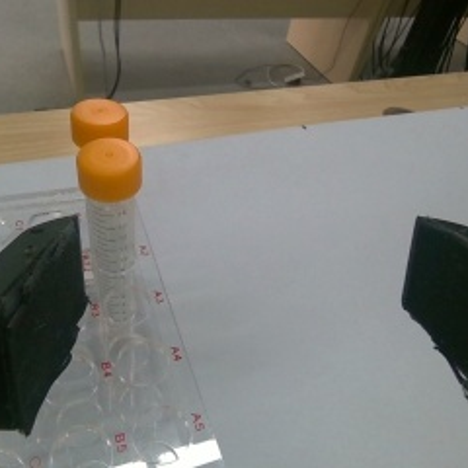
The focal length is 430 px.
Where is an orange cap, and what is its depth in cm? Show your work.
Position in the image: (110, 168)
Edges: (78, 170), (141, 170)
Span in pixels = 141 - 78 = 63 px
True span ≈ 2.0 cm
Depth = focal length * true span / span in pixels = 430 * 2.0 / 63 = 13.7 cm
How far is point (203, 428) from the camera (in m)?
0.132
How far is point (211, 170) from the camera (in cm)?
33.0
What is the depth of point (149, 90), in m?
1.736
